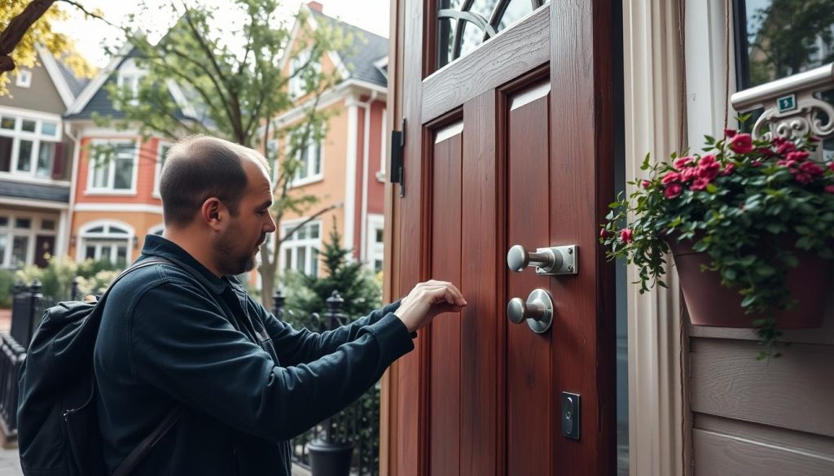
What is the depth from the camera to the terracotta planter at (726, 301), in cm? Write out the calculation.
Opposite edges: (673, 260), (833, 275)
Physical span across the view: about 27.8 cm
Span in the image = sqrt((833 - 673)^2 + (275 - 260)^2) = 161 px
Focal length: about 570 px
Distance from the camera = focal length * physical span / span in the image = 570 * 27.8 / 161 = 98.4 cm
